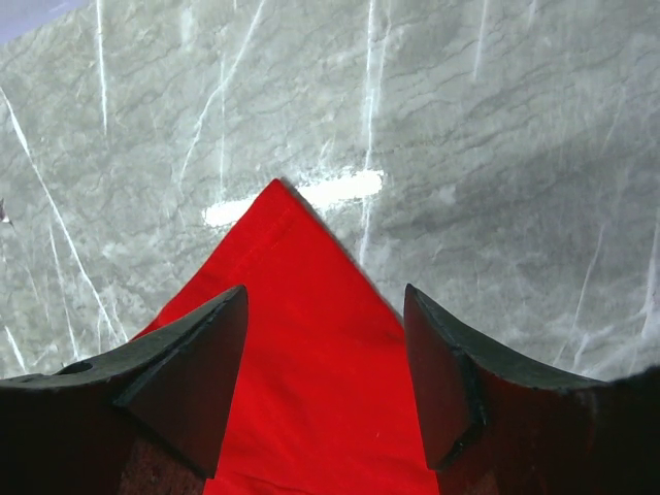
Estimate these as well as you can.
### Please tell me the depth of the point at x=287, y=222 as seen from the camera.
Roughly 19.7 cm from the viewpoint.

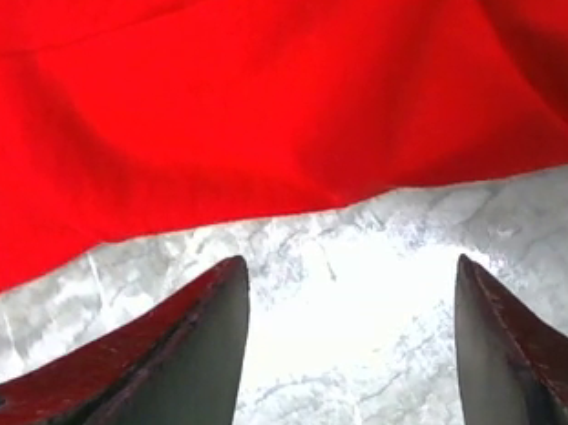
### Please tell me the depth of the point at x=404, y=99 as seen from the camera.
Roughly 16.2 cm from the viewpoint.

